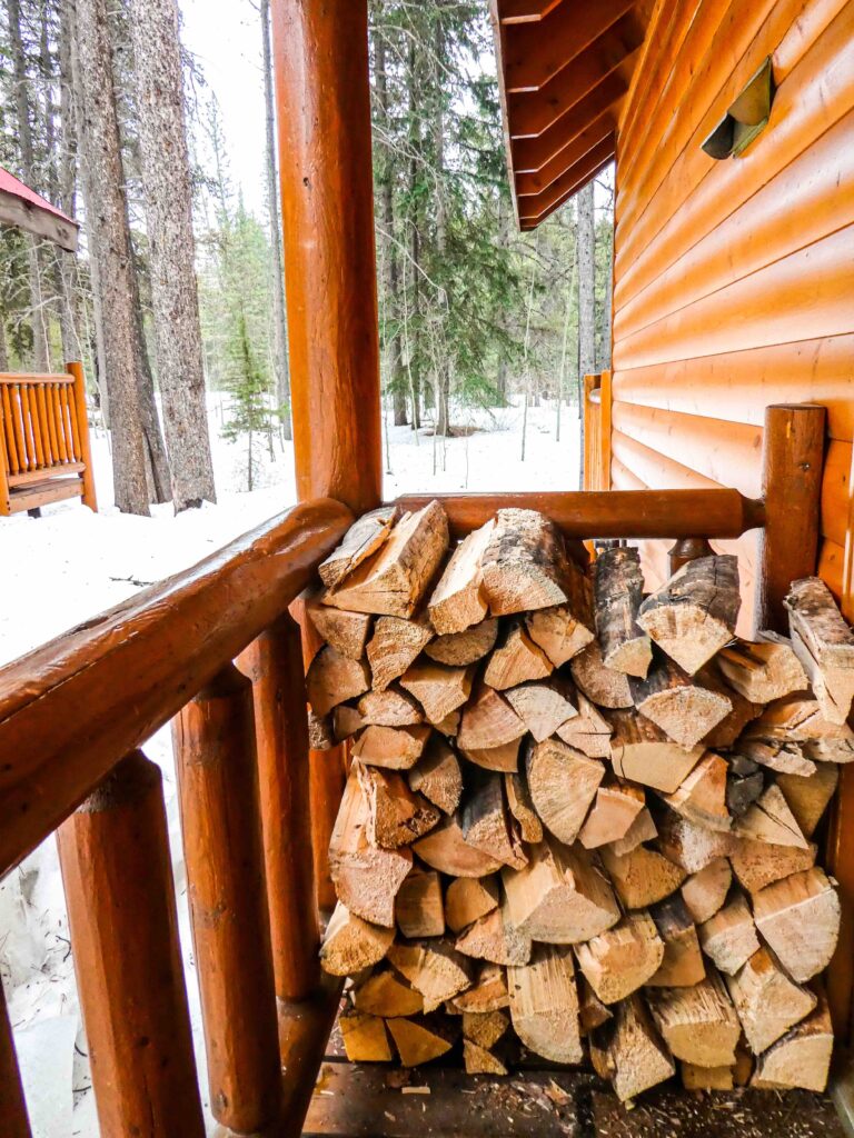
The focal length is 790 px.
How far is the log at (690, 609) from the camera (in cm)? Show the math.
Edge pixels: (650, 639), (736, 558)
Actual size ≈ 19.2 cm
Size in pixels = √((736 - 650)² + (639 - 558)²) = 118 px
Distance from the camera = focal length · actual size / size in pixels = 790 · 19.2 / 118 = 128.5 cm
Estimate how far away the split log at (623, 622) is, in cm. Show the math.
Edge pixels: (614, 547), (629, 676)
Actual size ≈ 20.9 cm
Size in pixels = √((629 - 614)² + (676 - 547)²) = 130 px
Distance from the camera = focal length · actual size / size in pixels = 790 · 20.9 / 130 = 127.0 cm
